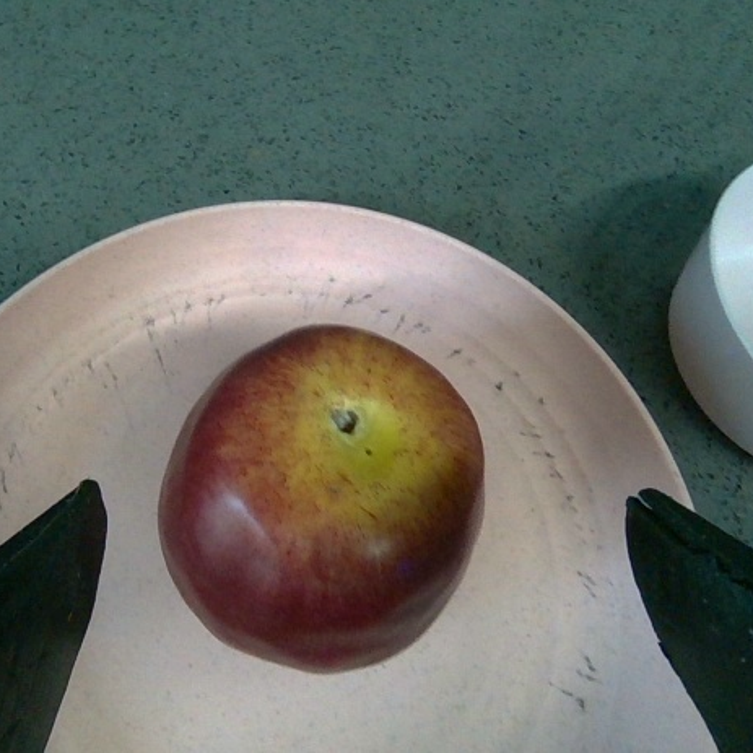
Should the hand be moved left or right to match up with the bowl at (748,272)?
Right
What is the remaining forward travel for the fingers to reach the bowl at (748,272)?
About 0.152 m
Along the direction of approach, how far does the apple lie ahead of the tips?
About 0.018 m
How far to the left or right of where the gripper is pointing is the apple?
0.005 m left
